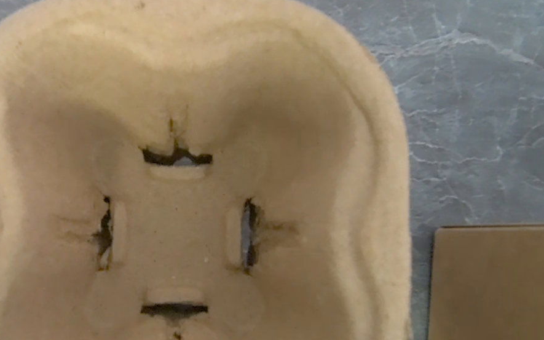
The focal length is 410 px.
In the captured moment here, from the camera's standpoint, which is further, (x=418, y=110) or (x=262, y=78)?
(x=418, y=110)

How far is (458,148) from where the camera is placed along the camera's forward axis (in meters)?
0.181

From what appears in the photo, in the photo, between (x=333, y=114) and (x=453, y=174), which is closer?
(x=333, y=114)

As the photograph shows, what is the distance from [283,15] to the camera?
0.091 meters

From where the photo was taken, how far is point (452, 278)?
156 millimetres

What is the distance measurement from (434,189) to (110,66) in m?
0.131

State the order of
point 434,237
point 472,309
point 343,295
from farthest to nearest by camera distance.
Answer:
point 434,237
point 472,309
point 343,295

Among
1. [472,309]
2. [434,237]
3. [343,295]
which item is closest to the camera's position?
[343,295]

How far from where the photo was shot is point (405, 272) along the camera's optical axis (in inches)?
3.57

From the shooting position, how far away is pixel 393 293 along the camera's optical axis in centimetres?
8.9

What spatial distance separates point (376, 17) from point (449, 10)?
28mm

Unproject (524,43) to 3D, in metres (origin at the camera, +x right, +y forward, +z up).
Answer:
(0.091, 0.194, 0.042)

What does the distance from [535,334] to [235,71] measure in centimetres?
9.9

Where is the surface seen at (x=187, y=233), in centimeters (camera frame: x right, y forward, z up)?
(-2.7, 12.8, -1.9)

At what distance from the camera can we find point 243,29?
0.297 ft

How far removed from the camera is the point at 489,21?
0.192m

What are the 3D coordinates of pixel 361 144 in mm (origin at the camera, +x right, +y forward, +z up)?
(17, 93, 4)

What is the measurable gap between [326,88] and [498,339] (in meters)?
0.088

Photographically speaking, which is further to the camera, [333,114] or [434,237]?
[434,237]

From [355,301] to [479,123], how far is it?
0.118 m

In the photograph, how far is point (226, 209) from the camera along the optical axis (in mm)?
131

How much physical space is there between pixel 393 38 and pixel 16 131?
0.481 ft

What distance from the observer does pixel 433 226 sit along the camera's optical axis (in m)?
0.173
